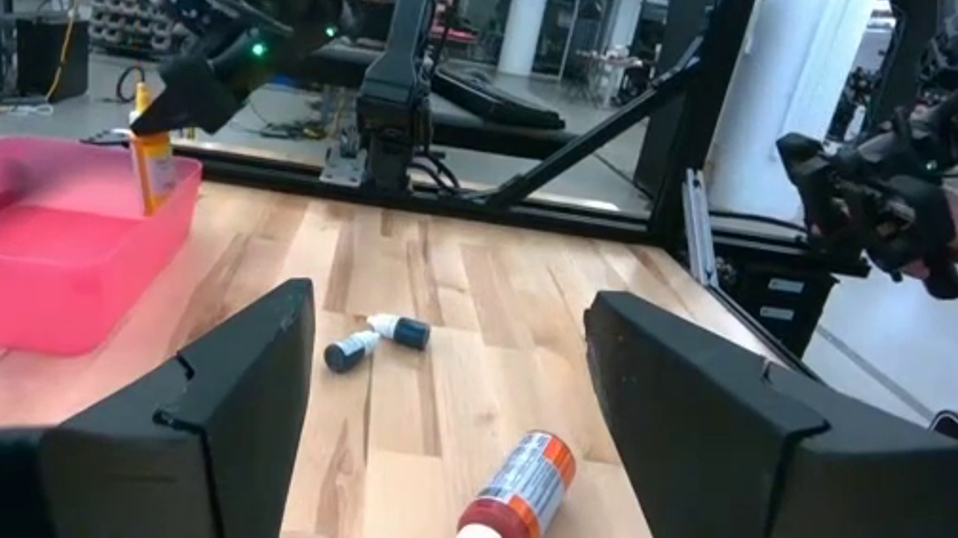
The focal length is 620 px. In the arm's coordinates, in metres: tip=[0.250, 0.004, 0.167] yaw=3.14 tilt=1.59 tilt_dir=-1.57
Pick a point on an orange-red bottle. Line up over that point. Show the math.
Orange-red bottle: at (519, 491)
Spot straight below the gripper: below the picture
Gap right in the picture ≈ 0.071 m
Gap up in the picture ≈ 0.128 m
Picture right, in the arm's axes = (cos(yaw), sin(yaw)) = (cos(3.14), sin(3.14)) = (-1.000, 0.002)
Picture up, in the arm's axes = (-sin(yaw), cos(yaw)) = (-0.002, -1.000)
Move = gap right × picture right + gap up × picture up = 0.071 × (-1.000, 0.002) + 0.128 × (-0.002, -1.000) = (-0.071, -0.128) m
Target = tip + move = (0.250, 0.004) + (-0.071, -0.128) = (0.179, -0.124) m
Distance to move = √((-0.071)² + (-0.128)²) = 0.146 m
Lined up before moving (within 0.02 m)? 0.146 ≥ 0.02, so no
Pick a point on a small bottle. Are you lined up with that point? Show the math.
Small bottle: at (367, 341)
Spot straight below the gripper: below the picture
Gap right in the picture ≈ -0.004 m
Gap up in the picture ≈ 0.284 m
Picture right, in the arm's axes = (cos(yaw), sin(yaw)) = (cos(3.14), sin(3.14)) = (-1.000, 0.002)
Picture up, in the arm's axes = (-sin(yaw), cos(yaw)) = (-0.002, -1.000)
Move = gap right × picture right + gap up × picture up = -0.004 × (-1.000, 0.002) + 0.284 × (-0.002, -1.000) = (0.003, -0.284) m
Target = tip + move = (0.250, 0.004) + (0.003, -0.284) = (0.253, -0.280) m
Distance to move = √(0.003² + (-0.284)²) = 0.284 m
Lined up (within 0.02 m)? 0.284 ≥ 0.02, so no
